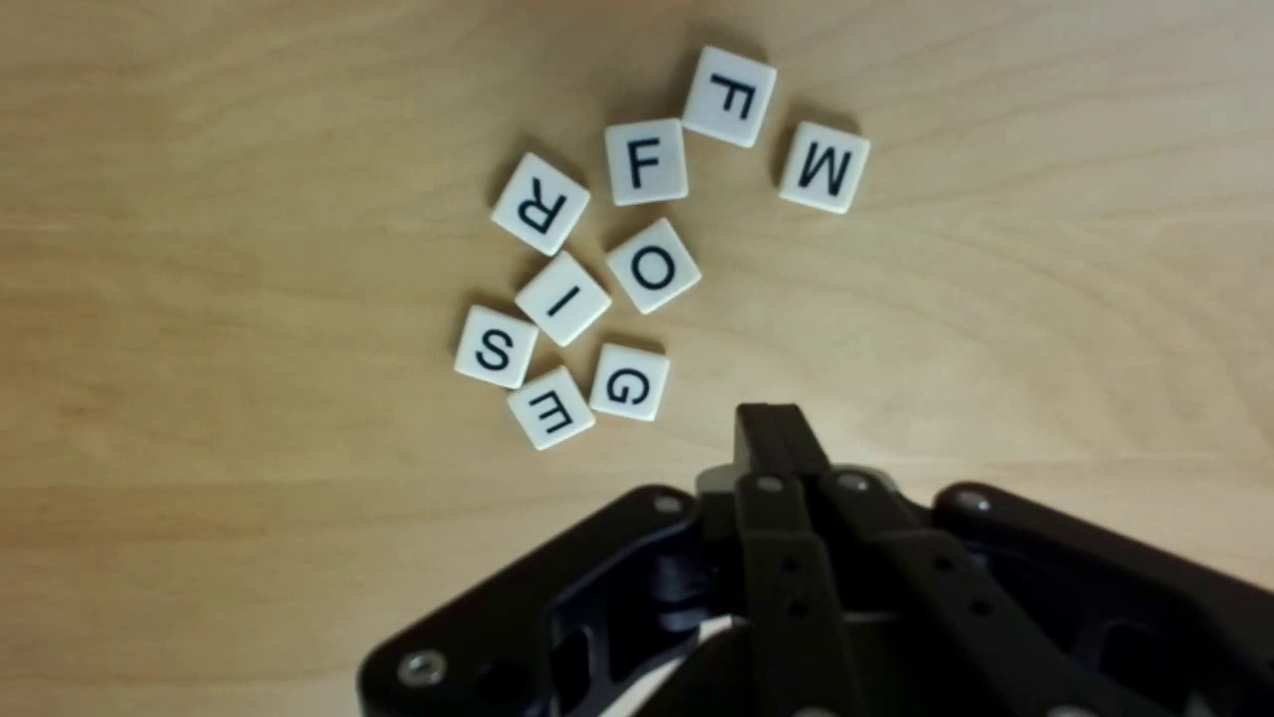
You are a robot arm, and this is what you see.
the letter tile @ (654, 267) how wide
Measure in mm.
19 millimeters
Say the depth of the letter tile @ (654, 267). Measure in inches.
7.4 inches
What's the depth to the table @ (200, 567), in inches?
8.4 inches
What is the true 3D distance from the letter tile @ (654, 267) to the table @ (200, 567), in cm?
16.0 centimeters
